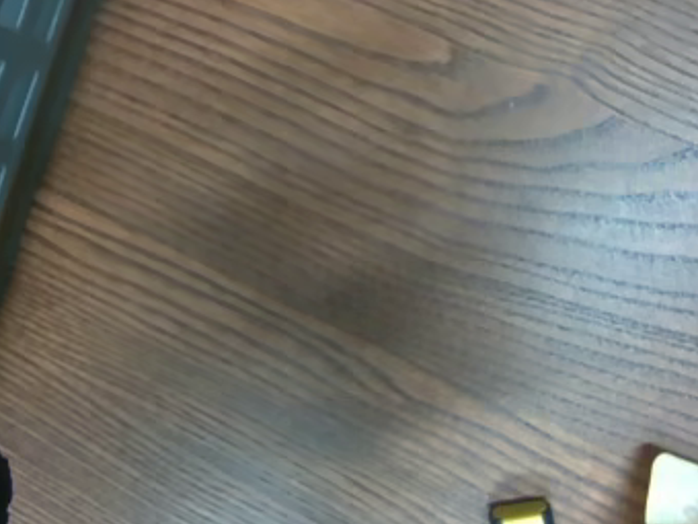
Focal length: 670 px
Q1. What's the depth to the surface at (555, 490)? A rough figure will do. Tell me briefly.
A1. In camera coordinates, the surface at (555, 490) has a depth of 11 inches.

Q2. Quick one: depth of the surface at (60, 412)? A rough figure will do. Tell me briefly.
A2. The z-distance from the camera to the surface at (60, 412) is 12 inches.

Q3. What is the depth value of the surface at (191, 114)? A rough figure will do. Tell me briefly.
A3. The camera is separated from the surface at (191, 114) by 11 inches.

Q4. Quick one: depth of the surface at (524, 181)? A rough figure will do. Tell me briefly.
A4. From the lens, the surface at (524, 181) is about 10 inches away.

